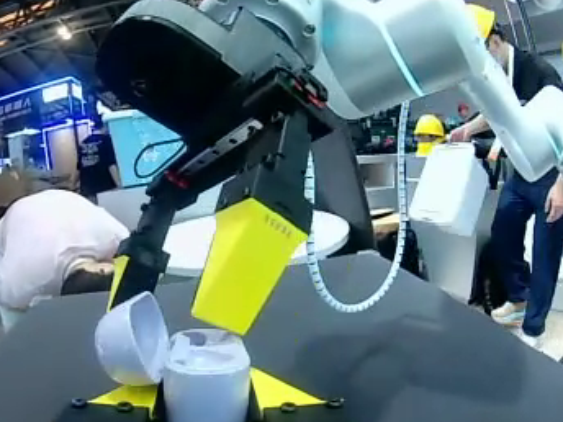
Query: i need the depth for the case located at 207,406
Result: 8.2 centimeters
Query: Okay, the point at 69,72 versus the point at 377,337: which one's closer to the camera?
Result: The point at 377,337
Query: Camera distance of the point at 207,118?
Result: 17.5 centimeters
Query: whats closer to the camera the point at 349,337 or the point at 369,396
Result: The point at 369,396
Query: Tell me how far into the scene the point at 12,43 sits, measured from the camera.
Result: 408.9 centimeters
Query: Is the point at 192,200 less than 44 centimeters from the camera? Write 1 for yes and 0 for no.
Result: 1
